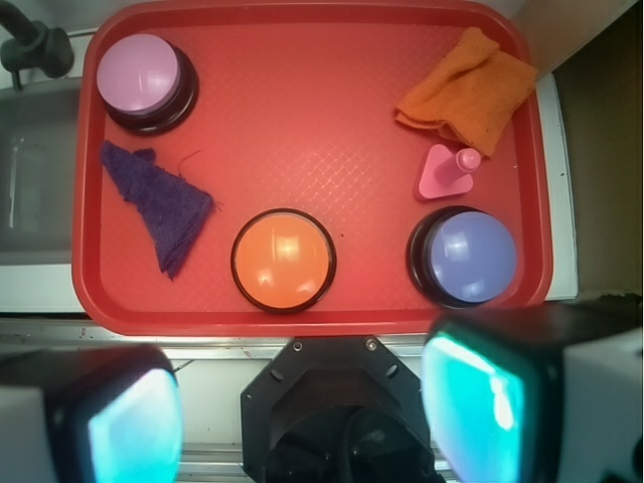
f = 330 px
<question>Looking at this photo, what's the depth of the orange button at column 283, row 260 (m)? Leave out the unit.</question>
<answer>0.243</answer>
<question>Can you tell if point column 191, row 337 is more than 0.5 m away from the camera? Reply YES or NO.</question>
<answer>NO</answer>
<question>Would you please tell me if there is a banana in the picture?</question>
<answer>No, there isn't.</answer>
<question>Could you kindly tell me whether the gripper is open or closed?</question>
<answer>The gripper is open.</answer>
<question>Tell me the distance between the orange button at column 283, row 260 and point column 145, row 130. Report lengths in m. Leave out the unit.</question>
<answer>0.160</answer>
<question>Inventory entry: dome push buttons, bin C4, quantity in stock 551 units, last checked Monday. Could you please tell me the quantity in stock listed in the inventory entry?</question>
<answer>551 units</answer>
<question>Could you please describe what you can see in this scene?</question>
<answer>A red tray holds three round, dome-topped buttons in pink, orange and bluish purple. There is also a dark purple cloth on the left, an orange cloth at the upper right, and a small pink triangular piece with a knob. Part of a grey sink is visible to the left of the tray.</answer>
